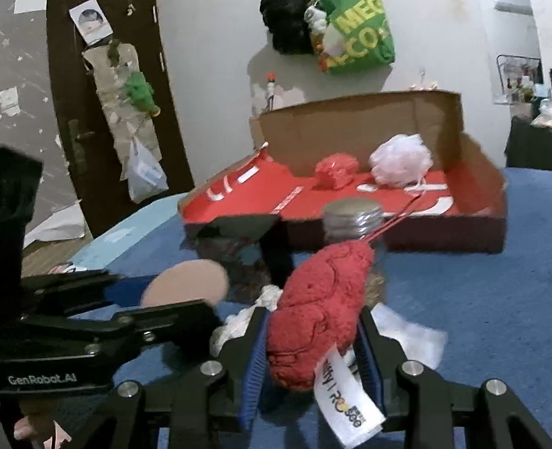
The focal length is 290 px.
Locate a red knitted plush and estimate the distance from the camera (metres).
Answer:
[323, 301], 0.102 metres

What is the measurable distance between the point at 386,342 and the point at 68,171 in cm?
138.1

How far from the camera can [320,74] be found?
48.01 inches

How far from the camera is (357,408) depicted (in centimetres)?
6.3

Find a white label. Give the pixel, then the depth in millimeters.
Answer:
(347, 404), 65 millimeters

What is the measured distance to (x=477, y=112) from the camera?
98.1 cm

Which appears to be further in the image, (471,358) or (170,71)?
(170,71)

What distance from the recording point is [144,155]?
130.0cm

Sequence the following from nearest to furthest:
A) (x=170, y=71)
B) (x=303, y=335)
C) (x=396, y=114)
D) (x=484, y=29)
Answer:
1. (x=303, y=335)
2. (x=396, y=114)
3. (x=484, y=29)
4. (x=170, y=71)

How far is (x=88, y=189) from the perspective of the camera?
1127mm

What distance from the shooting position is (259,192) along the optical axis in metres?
0.456

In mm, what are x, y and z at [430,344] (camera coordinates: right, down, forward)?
(90, 70, 140)

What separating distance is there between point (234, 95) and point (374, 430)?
1.604m

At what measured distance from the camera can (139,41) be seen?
1.289 meters

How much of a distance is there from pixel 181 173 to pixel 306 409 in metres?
1.739

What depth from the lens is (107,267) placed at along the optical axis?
1.259ft

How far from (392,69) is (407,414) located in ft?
4.419

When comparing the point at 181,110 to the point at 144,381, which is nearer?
the point at 144,381

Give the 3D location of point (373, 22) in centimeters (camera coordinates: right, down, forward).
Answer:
(35.6, -82.0, 88.8)
